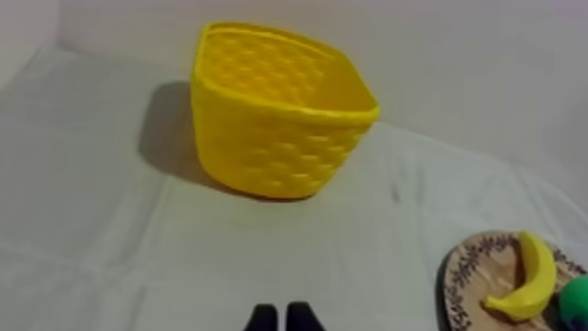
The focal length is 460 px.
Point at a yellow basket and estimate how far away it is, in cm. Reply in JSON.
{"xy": [281, 112], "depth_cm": 38.9}
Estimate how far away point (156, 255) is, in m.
0.378
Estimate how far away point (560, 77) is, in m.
0.625
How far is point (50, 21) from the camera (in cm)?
59.2
